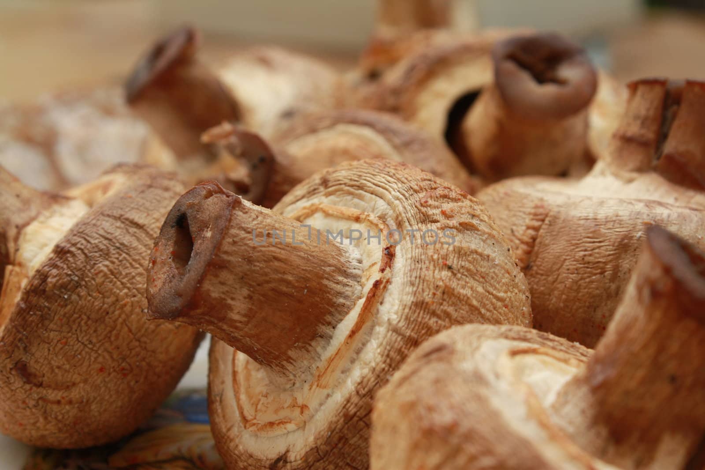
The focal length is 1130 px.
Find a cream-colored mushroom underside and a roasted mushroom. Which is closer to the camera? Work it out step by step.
Cream-colored mushroom underside: at (341, 357), depth ≈ 14.6 cm
Roasted mushroom: at (326, 151), depth ≈ 19.3 cm
Comparison: 14.6 < 19.3
Closer to the camera: cream-colored mushroom underside
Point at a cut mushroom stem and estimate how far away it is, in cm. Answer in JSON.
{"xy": [251, 279], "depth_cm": 14.5}
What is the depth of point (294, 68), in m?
0.24
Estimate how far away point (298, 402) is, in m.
0.15
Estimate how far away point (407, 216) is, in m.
0.15
